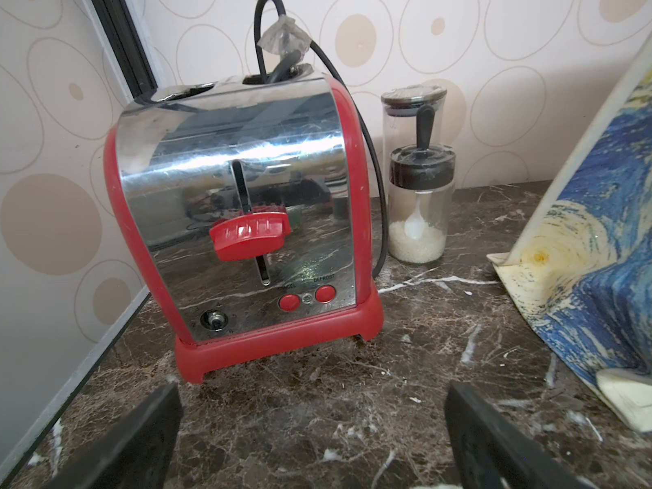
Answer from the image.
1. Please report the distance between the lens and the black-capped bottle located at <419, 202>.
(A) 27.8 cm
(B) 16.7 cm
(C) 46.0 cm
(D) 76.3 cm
(A) 27.8 cm
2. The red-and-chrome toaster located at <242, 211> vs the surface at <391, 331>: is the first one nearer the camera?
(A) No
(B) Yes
(B) Yes
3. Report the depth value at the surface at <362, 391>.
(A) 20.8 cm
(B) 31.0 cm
(A) 20.8 cm
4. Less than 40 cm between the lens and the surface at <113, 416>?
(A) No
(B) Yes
(B) Yes
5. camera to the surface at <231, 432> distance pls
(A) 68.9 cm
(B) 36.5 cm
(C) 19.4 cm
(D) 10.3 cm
(C) 19.4 cm
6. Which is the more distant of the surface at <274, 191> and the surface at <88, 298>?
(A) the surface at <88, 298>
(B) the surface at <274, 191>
(A) the surface at <88, 298>
